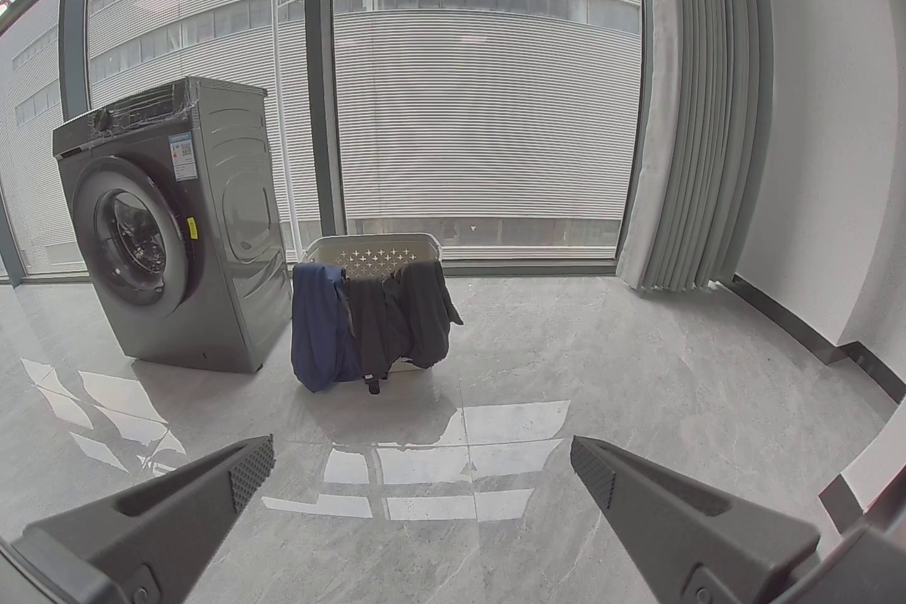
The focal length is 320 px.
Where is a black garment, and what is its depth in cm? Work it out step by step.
Position in the image: (423, 297)
Endpoints: (423, 260), (435, 363)
Size in pixels = sqrt((435 - 423)**2 + (363 - 260)**2) = 104 px
Real size ~ 25.9 cm
Depth = focal length * real size / size in pixels = 320 * 25.9 / 104 = 79.7 cm
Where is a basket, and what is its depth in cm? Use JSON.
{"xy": [370, 254], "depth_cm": 101.9}
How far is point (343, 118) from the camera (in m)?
1.303
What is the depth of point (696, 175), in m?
1.059
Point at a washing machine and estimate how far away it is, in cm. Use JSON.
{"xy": [168, 171], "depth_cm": 63.3}
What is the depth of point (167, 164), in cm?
62.5
